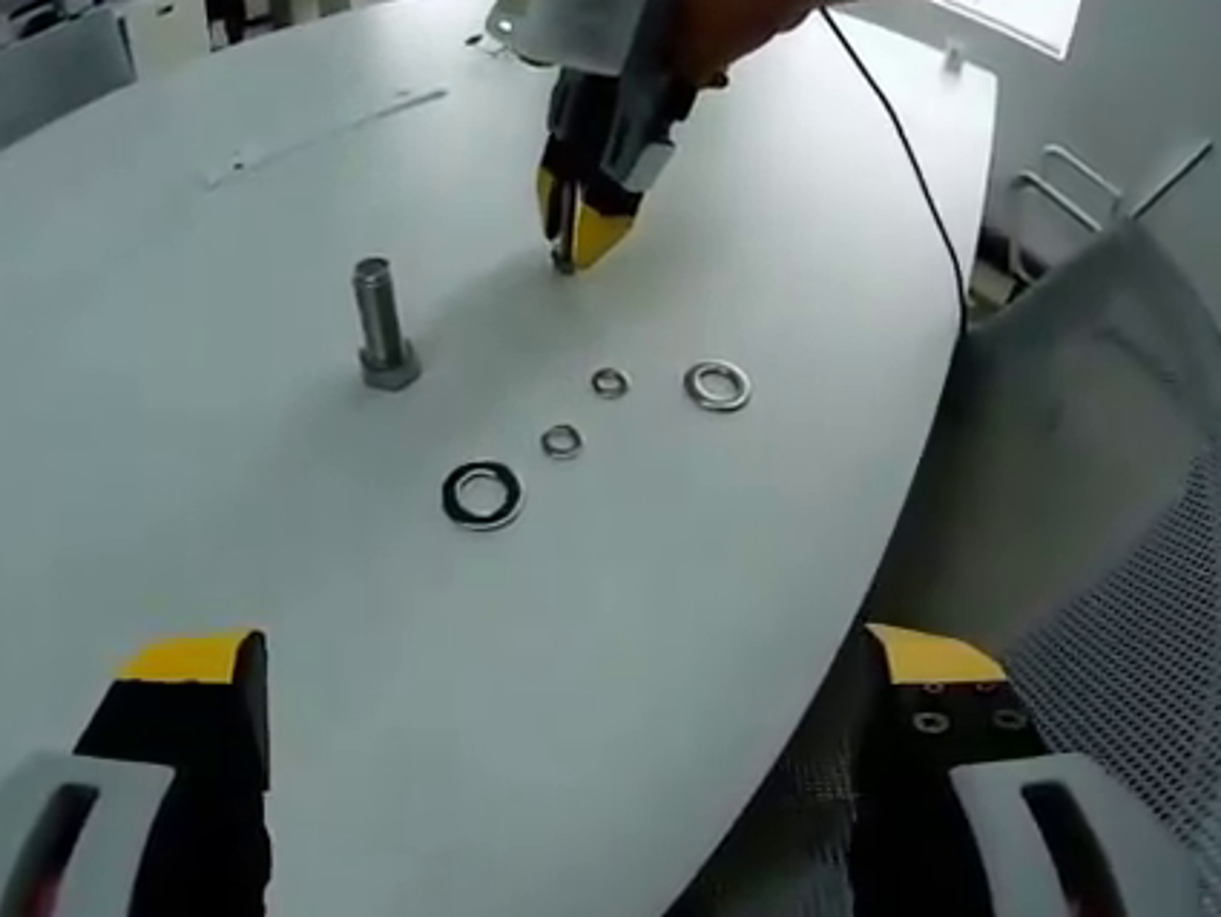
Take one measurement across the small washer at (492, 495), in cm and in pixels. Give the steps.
Actual size: about 3.3 cm
Endpoints: (443, 495), (521, 495)
Size in the image = 521 - 443 = 78 px
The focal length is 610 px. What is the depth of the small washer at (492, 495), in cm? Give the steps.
Depth = focal length * actual size / size in the image = 610 * 3.3 / 78 = 25.8 cm
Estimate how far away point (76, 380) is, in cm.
29.0
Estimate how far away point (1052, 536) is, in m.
0.20
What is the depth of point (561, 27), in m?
0.23
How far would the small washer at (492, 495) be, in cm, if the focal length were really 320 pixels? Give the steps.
Depth = focal length * actual size / size in the image = 320 * 3.3 / 78 = 13.5 cm
